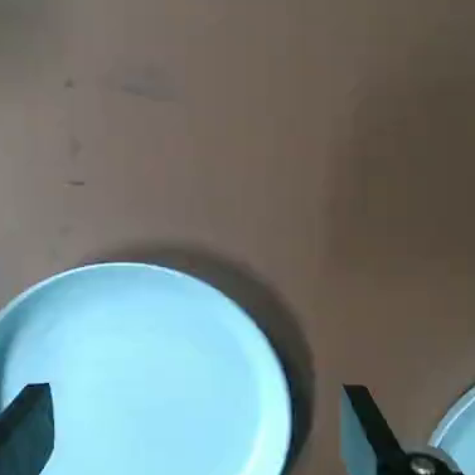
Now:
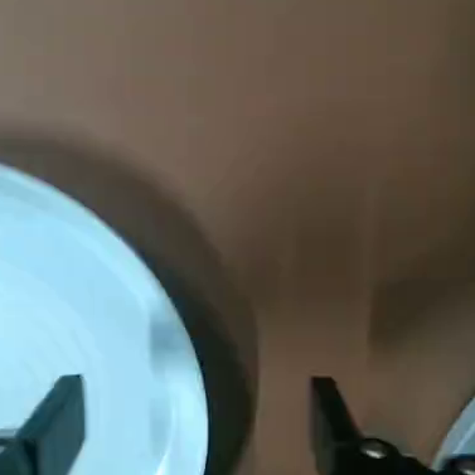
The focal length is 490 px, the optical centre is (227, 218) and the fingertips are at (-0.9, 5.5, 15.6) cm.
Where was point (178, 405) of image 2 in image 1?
[267, 408]
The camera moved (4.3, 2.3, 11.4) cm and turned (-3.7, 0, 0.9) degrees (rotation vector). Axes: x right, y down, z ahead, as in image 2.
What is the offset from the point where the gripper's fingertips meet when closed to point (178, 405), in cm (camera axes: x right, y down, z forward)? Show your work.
In image 1: (267, 408)
Lens distortion: small
Without the rotation = (267, 408) rotated by (3.7, 0, -0.9) degrees = (269, 372)
Parallax in x = 269 − 178 = 91 px
Pixels from centre = 269 − 227 = 42 px
Depth = (focal length × move right − pixels from centre × move ahead) / parallax = (490 × 4.3 − 42 × 11.4) / 91 = (2107 − 478.8) / 91 = 1628.2 / 91 = 17.9 cm
Right of the camera = (x − centre x) × depth / focal length = (178 − 227) × 17.9 / 490 = -1.8 cm
Down from the camera = (y − centre y) × depth / focal length = (405 − 218) × 17.9 / 490 = 6.8 cm
From the fingertips = (right, down, depth) − fingertips = (-1.8, 6.8, 17.9) − (-0.9, 5.5, 15.6) = (-0.9, 1.3, 2.3) cm
Between the fingers? no
